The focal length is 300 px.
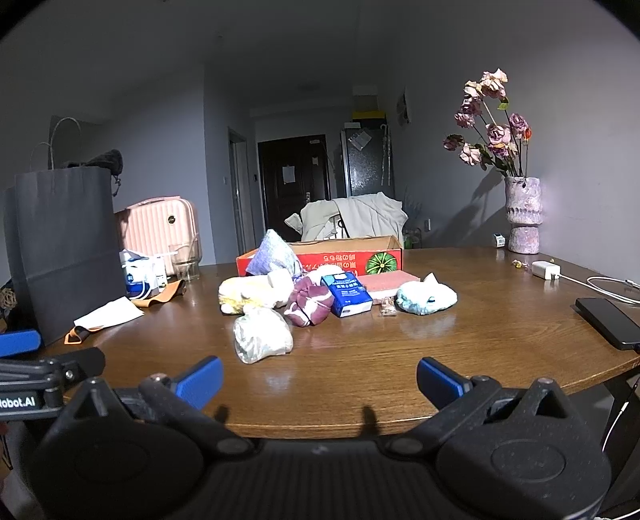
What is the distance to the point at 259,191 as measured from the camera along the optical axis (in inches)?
197.98

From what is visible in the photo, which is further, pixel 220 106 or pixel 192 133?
pixel 220 106

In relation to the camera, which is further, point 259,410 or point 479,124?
point 479,124

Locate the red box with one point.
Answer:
(320,257)

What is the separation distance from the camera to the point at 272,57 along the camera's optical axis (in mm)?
2696

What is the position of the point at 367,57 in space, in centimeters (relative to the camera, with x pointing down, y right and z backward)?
(-274.4, 53.6, -271.4)

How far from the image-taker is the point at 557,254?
0.70 m

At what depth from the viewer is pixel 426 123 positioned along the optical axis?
1780 mm

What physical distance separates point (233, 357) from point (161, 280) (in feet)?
1.53

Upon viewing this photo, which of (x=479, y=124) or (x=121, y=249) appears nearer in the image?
(x=121, y=249)

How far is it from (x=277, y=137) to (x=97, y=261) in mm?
4997

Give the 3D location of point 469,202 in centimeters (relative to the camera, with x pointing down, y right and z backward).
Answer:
(-44.6, 76.1, -135.1)

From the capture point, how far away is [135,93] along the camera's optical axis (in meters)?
2.46

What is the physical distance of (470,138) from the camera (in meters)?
1.20

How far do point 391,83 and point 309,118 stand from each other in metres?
2.56

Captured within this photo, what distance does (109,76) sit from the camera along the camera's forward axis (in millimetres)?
1979

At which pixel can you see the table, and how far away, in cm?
[460, 352], 29.9 cm

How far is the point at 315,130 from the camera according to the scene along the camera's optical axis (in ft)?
15.54

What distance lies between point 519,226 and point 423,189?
1507 mm
